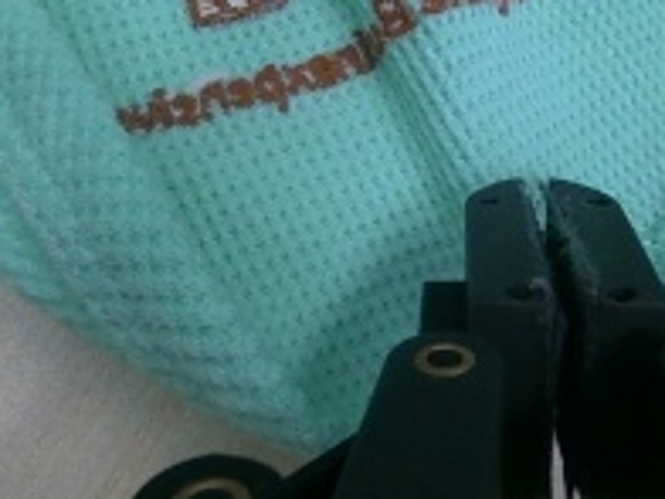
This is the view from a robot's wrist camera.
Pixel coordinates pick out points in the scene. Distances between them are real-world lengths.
point (130, 283)–point (59, 32) distance: 3.6 centimetres
distance from camera to point (514, 154): 9.8 centimetres
more distant: point (164, 185) or point (497, 334): point (164, 185)
